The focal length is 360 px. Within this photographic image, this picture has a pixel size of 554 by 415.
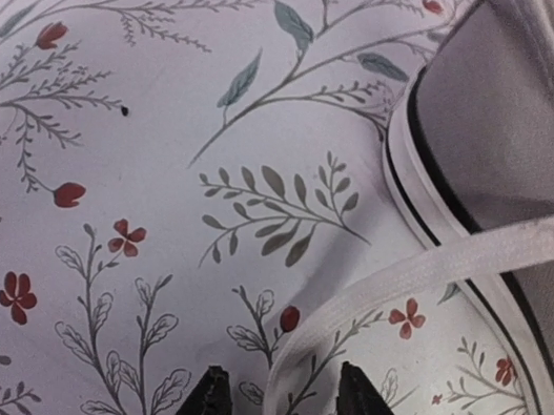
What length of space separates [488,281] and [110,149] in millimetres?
123

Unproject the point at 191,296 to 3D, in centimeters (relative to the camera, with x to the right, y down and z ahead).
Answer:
(-2.5, 2.7, 10.3)

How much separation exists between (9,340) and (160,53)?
116 millimetres

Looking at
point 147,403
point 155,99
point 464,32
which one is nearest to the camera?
point 464,32

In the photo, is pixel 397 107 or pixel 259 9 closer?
pixel 397 107

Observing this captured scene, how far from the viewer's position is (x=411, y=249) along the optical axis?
11.3 centimetres

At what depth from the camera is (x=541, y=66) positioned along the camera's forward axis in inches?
2.31

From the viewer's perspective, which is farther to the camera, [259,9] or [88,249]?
[259,9]

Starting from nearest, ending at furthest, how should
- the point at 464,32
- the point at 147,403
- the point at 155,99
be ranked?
the point at 464,32 → the point at 147,403 → the point at 155,99

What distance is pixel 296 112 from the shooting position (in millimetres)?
120

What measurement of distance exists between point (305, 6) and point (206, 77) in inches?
2.12

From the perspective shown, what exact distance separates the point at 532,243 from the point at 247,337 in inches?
3.17

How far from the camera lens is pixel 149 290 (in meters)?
0.10

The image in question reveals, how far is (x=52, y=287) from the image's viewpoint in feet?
0.32

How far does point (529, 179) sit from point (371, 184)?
5.4cm

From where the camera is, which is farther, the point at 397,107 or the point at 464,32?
the point at 397,107

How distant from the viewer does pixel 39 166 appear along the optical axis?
10.7 centimetres

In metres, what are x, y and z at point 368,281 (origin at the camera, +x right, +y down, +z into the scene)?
(0.026, 0.021, 0.100)

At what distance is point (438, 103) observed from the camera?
0.08m

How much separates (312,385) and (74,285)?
8.0 centimetres

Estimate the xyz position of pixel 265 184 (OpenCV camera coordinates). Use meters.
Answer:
(-0.004, -0.007, 0.113)

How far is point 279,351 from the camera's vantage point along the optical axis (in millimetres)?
102

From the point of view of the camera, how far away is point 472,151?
8.0cm
